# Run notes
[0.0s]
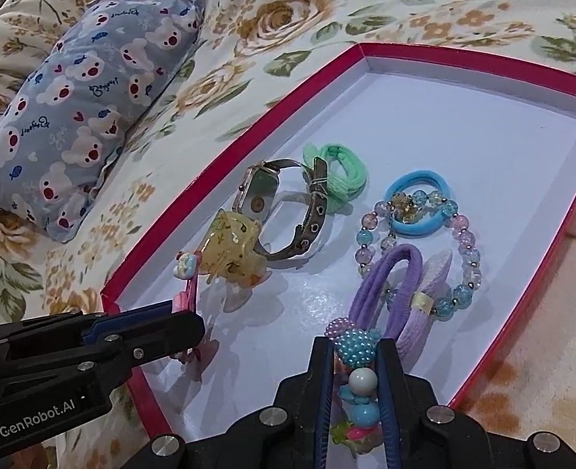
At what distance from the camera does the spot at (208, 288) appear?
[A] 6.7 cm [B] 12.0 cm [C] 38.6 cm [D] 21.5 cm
D

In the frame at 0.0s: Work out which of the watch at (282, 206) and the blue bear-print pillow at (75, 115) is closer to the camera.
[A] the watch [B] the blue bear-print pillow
A

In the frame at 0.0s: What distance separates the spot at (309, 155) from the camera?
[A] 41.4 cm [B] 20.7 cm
B

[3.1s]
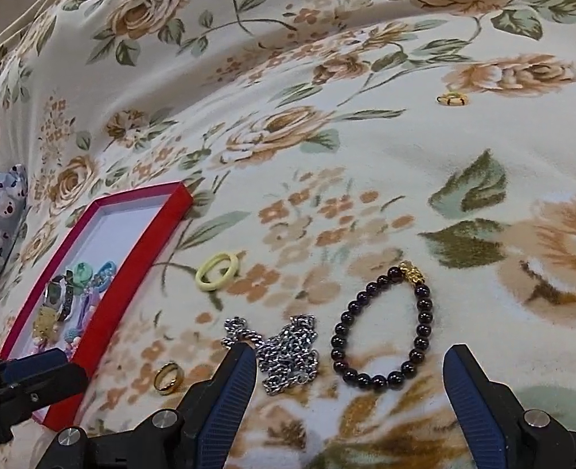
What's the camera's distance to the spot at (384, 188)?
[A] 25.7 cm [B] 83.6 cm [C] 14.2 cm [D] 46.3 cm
A

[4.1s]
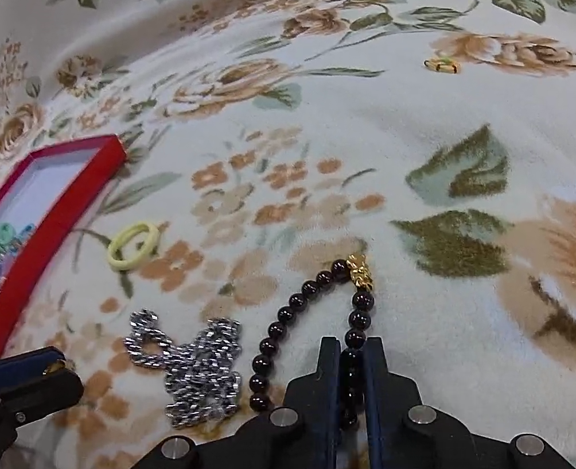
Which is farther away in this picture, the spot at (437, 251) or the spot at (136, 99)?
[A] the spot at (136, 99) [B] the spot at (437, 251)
A

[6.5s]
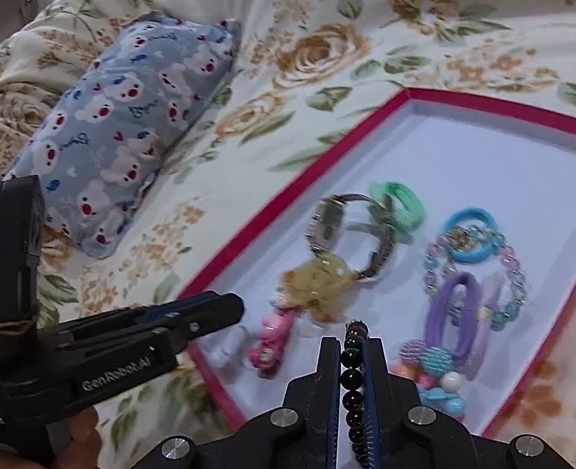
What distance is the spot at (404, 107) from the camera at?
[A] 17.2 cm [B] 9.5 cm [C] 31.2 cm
C

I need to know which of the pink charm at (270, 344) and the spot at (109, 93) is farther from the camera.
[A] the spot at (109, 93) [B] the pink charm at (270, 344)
A

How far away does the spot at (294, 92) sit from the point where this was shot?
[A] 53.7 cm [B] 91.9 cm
A

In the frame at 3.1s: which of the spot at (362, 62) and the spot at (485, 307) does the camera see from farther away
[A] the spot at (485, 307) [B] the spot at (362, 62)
B

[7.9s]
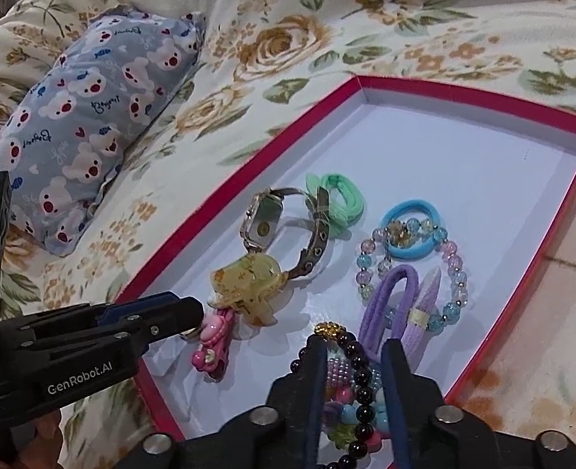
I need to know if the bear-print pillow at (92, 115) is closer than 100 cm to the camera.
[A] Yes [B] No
A

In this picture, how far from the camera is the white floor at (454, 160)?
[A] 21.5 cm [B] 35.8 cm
A

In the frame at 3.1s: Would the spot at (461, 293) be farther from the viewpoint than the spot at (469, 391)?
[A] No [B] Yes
B

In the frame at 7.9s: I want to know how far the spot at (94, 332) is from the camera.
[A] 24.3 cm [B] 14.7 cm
B

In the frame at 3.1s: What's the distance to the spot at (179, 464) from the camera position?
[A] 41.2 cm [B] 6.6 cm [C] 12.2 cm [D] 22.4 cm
B

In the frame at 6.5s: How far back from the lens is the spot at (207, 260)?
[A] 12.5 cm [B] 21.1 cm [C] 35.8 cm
C

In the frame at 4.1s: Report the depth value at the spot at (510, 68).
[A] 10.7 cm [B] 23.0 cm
B

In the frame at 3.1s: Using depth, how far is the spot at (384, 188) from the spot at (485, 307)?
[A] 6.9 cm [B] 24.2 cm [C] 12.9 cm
C

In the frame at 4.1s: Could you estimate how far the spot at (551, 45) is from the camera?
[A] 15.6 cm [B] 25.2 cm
B

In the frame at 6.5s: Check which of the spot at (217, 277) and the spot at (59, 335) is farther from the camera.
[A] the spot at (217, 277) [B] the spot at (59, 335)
A

